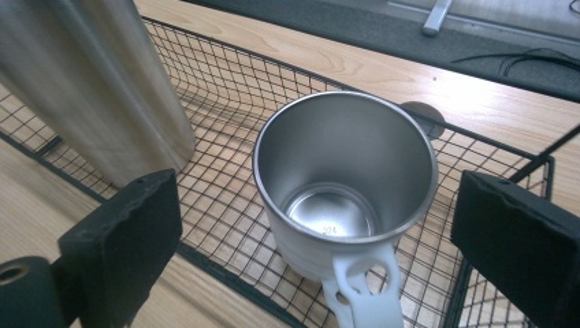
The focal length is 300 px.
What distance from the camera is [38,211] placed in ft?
0.819

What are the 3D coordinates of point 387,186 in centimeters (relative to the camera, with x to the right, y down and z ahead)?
(6.2, 1.5, 18.8)

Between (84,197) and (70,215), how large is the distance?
0.017 m

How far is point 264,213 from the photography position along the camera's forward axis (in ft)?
0.774

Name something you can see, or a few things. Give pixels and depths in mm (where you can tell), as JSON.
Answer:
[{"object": "steel mug", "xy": [346, 185], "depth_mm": 220}, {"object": "black wire basket", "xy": [226, 198]}]

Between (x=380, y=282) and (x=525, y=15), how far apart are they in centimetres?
178.0

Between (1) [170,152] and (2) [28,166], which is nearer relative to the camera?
(1) [170,152]

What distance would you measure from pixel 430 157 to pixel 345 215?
9.3 centimetres

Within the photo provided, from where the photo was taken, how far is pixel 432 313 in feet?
0.632

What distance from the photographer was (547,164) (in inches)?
6.42

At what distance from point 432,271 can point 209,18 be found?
390 mm

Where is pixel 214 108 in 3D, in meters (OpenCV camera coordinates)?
(-0.077, -0.056, 0.304)

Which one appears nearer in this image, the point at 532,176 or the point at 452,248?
the point at 452,248

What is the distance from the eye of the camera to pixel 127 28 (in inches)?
6.86

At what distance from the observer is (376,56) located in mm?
337

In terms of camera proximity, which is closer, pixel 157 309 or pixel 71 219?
pixel 157 309

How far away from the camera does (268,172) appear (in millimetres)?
168

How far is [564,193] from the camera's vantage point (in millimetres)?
235
